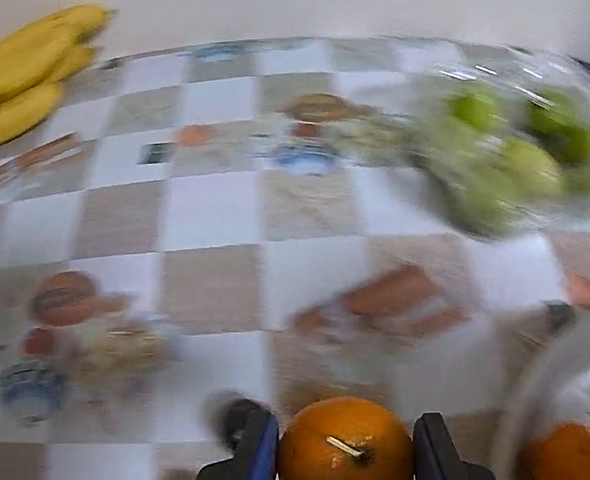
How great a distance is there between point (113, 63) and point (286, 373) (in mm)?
376

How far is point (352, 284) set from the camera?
0.933ft

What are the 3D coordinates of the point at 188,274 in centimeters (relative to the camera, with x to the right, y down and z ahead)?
(-6.7, 2.0, 29.1)

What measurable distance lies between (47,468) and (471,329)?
264 mm

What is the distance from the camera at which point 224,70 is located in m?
0.420

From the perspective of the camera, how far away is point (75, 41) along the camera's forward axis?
1.281ft

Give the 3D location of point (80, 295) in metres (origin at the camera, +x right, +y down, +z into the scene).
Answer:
(-0.140, 0.032, 0.283)

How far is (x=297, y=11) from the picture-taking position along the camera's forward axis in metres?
0.439

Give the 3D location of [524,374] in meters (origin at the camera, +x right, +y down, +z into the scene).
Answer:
(0.135, 0.077, 0.246)

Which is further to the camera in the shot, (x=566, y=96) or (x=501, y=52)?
(x=501, y=52)

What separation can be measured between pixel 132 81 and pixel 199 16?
0.093 metres

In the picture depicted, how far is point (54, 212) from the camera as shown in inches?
12.74

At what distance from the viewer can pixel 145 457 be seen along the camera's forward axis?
0.224 meters

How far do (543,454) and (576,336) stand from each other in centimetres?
7.0

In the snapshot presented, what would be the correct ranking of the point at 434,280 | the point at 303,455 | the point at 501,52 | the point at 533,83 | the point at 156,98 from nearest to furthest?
1. the point at 303,455
2. the point at 434,280
3. the point at 533,83
4. the point at 156,98
5. the point at 501,52

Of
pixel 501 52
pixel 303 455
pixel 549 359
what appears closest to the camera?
pixel 303 455

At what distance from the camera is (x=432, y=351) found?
0.257 meters

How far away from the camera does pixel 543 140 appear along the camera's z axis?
1.201ft

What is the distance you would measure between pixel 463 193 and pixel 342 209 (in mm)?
82

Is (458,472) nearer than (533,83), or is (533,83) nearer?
(458,472)

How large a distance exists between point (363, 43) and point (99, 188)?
0.936 feet

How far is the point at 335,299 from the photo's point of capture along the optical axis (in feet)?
0.912

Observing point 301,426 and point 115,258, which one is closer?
point 301,426
